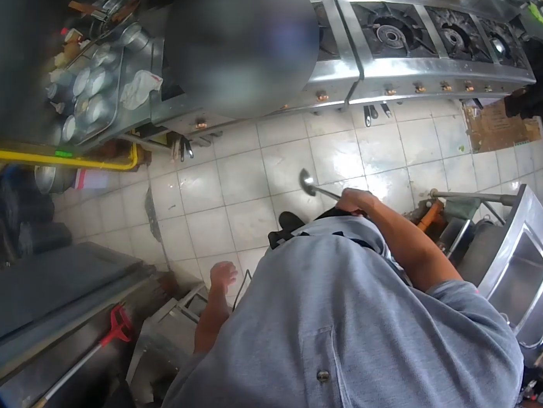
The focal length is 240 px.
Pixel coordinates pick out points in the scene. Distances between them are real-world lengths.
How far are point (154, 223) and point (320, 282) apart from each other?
1587 millimetres

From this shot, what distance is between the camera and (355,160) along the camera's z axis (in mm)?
1423

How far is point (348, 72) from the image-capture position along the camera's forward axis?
0.700 metres

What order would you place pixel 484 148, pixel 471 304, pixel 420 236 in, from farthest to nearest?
pixel 484 148, pixel 420 236, pixel 471 304

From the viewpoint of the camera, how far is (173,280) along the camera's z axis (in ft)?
4.957

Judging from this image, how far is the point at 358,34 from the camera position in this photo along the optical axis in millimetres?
668

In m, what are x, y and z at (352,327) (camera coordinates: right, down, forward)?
(0.080, 0.132, 0.217)

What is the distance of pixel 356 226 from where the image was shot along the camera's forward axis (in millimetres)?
588

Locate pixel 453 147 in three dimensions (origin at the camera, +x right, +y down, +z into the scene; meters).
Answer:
(1.276, -0.392, 1.298)

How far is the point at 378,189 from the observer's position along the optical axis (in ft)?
4.627

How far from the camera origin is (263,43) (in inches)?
28.48

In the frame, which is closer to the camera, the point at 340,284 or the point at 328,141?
the point at 340,284

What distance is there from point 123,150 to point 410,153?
1.860 meters

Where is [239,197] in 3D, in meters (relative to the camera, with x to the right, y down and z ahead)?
(-0.207, -0.041, 1.520)

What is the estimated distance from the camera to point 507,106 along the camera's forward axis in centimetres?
118.6

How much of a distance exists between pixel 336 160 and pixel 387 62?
0.799 m

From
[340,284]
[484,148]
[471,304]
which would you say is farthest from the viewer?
[484,148]

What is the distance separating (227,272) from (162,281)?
3.228 ft

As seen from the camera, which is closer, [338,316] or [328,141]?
[338,316]

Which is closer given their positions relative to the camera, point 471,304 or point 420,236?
point 471,304

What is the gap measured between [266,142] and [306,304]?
1.281 m

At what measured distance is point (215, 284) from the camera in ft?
2.161

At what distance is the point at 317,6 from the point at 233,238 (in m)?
1.350
